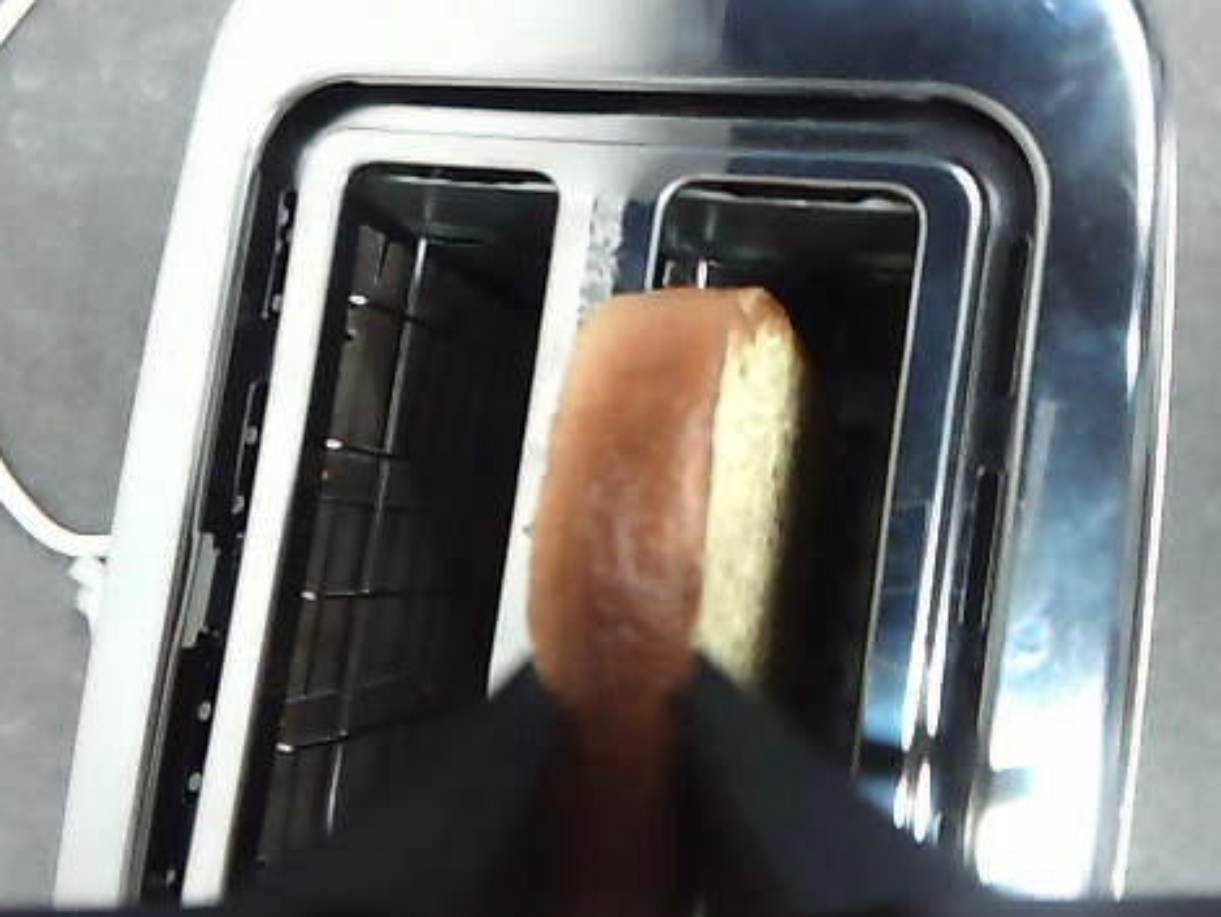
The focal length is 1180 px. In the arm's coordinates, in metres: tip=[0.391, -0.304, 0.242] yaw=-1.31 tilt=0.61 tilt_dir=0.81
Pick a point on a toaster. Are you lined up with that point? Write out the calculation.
Toaster: pixel (837, 68)
Spot straight below the gripper: (626, 718)
Error right in the image ≈ 0.018 m
Error up in the image ≈ 0.086 m
Image right, in the arm's axes = (cos(yaw), sin(yaw)) = (cos(-1.31), sin(-1.31)) = (0.258, -0.966)
Image up, in the arm's axes = (-sin(yaw), cos(yaw)) = (0.966, 0.258)
Move = error right × image right + error up × image up = 0.018 × (0.258, -0.966) + 0.086 × (0.966, 0.258) = (0.088, 0.005) m
New position = tip + move = (0.391, -0.304) + (0.088, 0.005) = (0.479, -0.299) m
Distance to move = √(0.088² + 0.005²) = 0.088 m
Lined up (within 0.02 m)? 0.088 ≥ 0.02, so no
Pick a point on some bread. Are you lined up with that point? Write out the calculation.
Bread: pixel (663, 500)
Spot straight below the gripper: (626, 718)
Error right in the image ≈ 0.010 m
Error up in the image ≈ 0.021 m
Image right, in the arm's axes = (cos(yaw), sin(yaw)) = (cos(-1.31), sin(-1.31)) = (0.258, -0.966)
Image up, in the arm's axes = (-sin(yaw), cos(yaw)) = (0.966, 0.258)
Move = error right × image right + error up × image up = 0.010 × (0.258, -0.966) + 0.021 × (0.966, 0.258) = (0.023, -0.004) m
New position = tip + move = (0.391, -0.304) + (0.023, -0.004) = (0.414, -0.308) m
Distance to move = √(0.023² + (-0.004)²) = 0.023 m
Lined up (within 0.02 m)? 0.023 ≥ 0.02, so no
